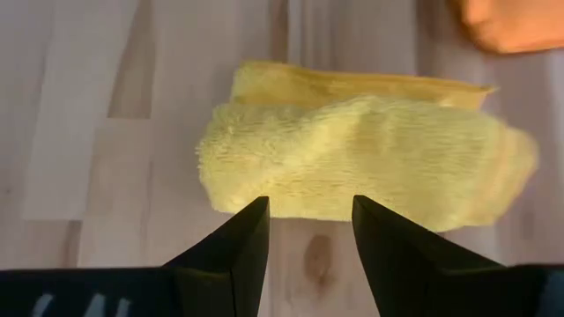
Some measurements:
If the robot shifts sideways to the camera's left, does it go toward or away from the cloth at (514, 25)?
Away from
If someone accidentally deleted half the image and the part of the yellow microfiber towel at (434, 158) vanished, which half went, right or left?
Right
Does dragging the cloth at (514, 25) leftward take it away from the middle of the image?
No
